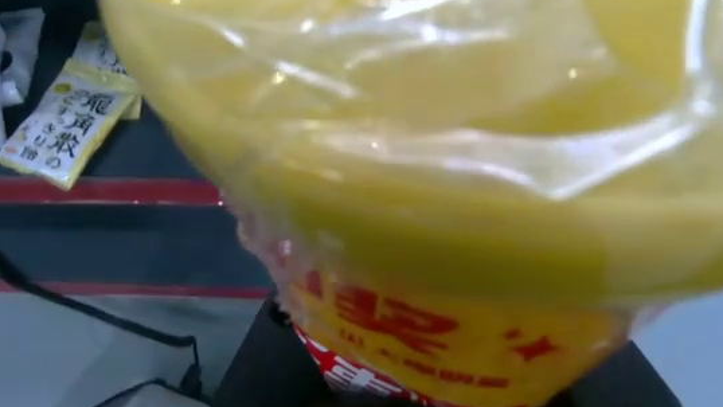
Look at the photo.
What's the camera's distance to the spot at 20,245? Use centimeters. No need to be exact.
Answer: 103 cm.
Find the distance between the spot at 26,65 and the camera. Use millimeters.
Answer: 711 mm.
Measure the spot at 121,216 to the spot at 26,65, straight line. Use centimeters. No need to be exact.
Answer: 41 cm.
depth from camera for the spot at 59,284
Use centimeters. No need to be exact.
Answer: 101 cm.
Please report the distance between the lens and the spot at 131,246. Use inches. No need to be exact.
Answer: 40 in.
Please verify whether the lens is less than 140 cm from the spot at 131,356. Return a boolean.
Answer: True
